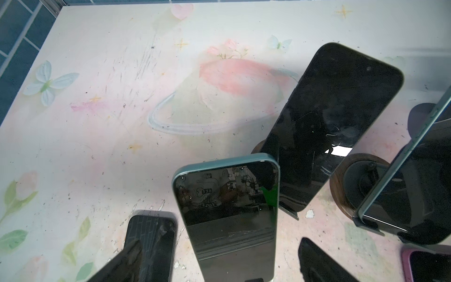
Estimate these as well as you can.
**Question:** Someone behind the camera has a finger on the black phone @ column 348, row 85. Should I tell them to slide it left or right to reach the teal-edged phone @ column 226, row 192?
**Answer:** left

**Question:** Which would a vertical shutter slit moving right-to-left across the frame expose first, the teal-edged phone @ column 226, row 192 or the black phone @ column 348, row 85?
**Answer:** the black phone

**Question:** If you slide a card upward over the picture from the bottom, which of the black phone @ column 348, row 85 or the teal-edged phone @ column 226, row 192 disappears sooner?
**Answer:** the teal-edged phone

